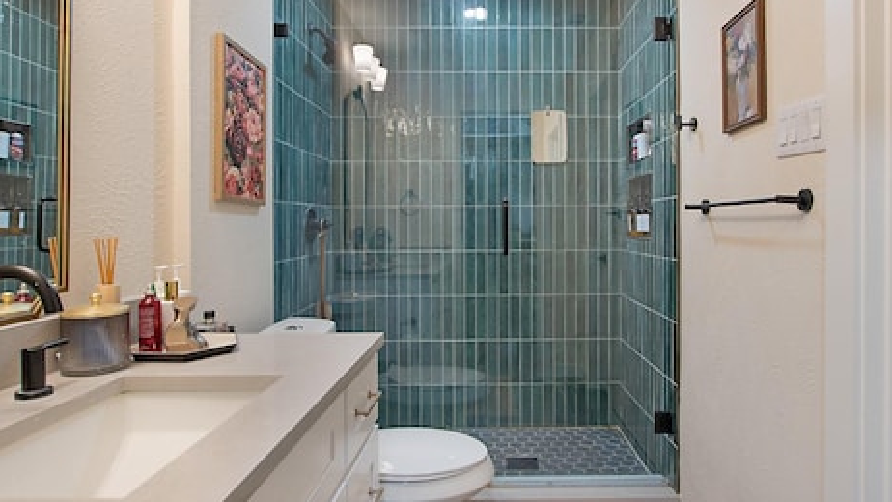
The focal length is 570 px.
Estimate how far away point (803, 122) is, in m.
1.30
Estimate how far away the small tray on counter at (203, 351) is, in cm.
124.8
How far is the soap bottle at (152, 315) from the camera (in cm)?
123.0
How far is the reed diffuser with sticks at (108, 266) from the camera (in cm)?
119.2
